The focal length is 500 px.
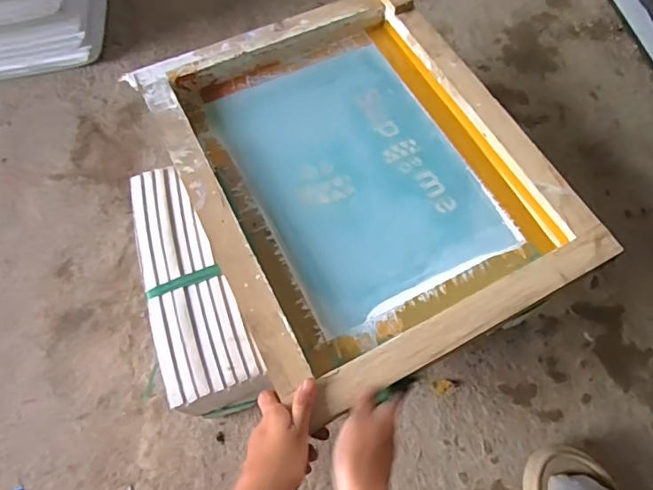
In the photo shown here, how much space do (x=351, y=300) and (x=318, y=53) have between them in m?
0.36

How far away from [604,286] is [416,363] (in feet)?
1.16

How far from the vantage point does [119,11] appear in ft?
3.01

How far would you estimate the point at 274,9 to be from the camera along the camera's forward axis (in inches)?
37.00

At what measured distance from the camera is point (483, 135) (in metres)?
0.58

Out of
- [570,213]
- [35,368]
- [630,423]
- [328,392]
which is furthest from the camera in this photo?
[35,368]

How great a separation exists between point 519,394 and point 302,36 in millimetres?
530

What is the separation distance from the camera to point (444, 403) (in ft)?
2.00

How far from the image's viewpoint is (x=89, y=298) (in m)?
0.68

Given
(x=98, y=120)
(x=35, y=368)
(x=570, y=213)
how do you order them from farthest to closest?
(x=98, y=120) → (x=35, y=368) → (x=570, y=213)

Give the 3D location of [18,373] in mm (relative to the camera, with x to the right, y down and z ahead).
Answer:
(-372, 155, 638)

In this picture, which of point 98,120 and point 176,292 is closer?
point 176,292

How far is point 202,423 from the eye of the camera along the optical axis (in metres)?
0.60

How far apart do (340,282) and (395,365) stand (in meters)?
0.11

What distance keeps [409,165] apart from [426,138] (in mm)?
45

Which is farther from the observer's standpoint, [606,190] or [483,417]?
[606,190]

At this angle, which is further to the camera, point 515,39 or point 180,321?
point 515,39

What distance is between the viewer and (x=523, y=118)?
0.77 metres

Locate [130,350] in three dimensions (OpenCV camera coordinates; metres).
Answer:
(-0.246, 0.133, 0.656)

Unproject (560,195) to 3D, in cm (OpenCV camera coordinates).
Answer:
(25.3, -5.4, 52.2)

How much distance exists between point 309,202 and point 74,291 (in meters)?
0.35

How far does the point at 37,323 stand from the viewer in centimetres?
66.1

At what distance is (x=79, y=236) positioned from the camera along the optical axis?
723 mm
